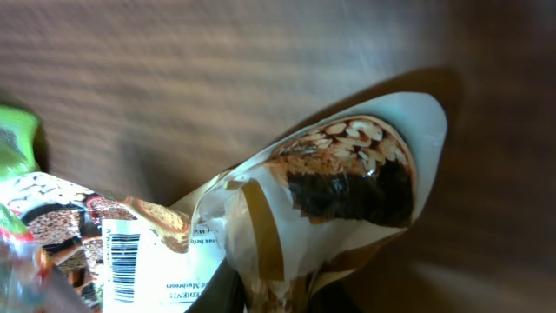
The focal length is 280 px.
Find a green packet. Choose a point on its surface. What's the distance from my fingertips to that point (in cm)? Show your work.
Where the fingertips would meet: at (274, 258), depth ≈ 9.5 cm
Green packet: at (18, 121), depth ≈ 14.6 cm
Ahead = object depth - fingertip depth = 14.6 - 9.5 = 5.1 cm
Right of the fingertips ≈ -13.4 cm
Down from the fingertips ≈ -5.3 cm
Straight-line distance = √(ahead² + right² + down²) = √(5.1² + (-13.4)² + (-5.3)²) = 15.3 cm
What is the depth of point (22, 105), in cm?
14.7
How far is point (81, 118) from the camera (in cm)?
13.0
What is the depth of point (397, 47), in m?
0.067
